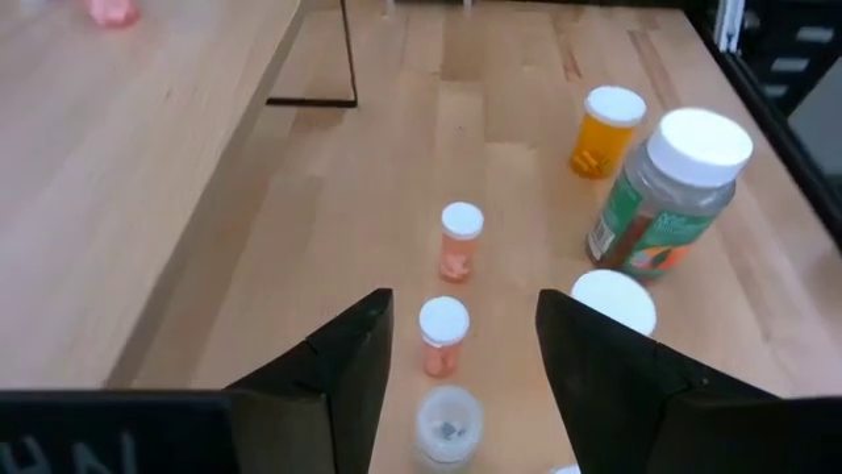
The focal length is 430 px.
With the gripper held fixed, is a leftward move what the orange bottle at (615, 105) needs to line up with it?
Yep
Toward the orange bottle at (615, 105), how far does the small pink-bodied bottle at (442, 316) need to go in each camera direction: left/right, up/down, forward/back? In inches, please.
Right: 5.8 inches, up: 6.0 inches, forward: 4.6 inches
